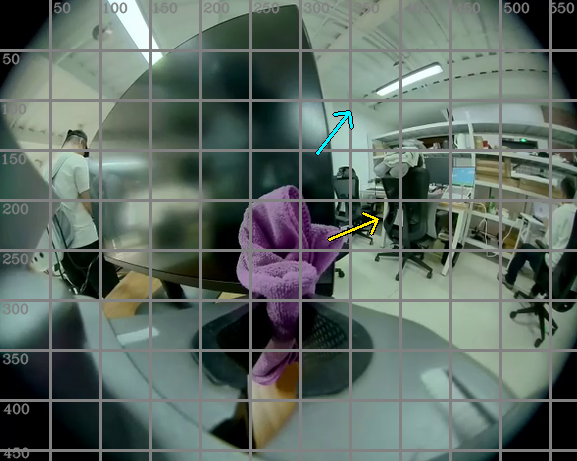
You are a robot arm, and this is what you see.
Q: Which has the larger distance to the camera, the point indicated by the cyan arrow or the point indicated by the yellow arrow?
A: the point indicated by the yellow arrow
